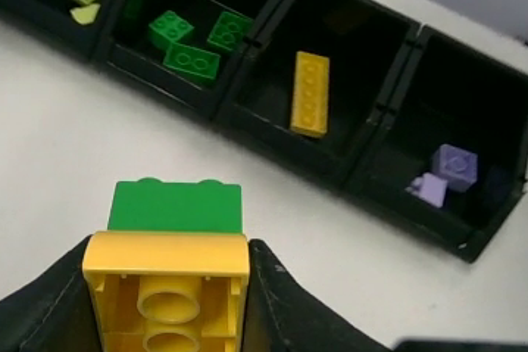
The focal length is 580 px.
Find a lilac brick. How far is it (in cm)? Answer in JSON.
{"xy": [455, 165], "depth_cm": 50.7}
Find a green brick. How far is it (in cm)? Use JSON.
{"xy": [147, 205], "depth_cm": 13.4}
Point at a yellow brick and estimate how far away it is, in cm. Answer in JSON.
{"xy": [168, 290], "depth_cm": 11.9}
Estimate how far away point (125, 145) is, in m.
0.49
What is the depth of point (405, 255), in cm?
47.8
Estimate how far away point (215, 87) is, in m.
0.47
